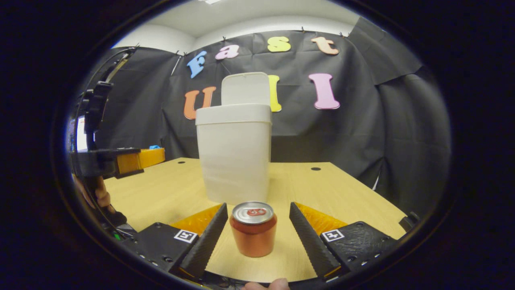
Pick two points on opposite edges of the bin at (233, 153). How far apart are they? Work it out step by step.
True span ≈ 19.1 cm
Edges: (197, 142), (271, 136)
Span in the image = √((271 − 197)² + (142 − 136)²) = 74 px
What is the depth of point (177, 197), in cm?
33.7
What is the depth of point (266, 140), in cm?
31.0
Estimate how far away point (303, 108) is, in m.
0.709
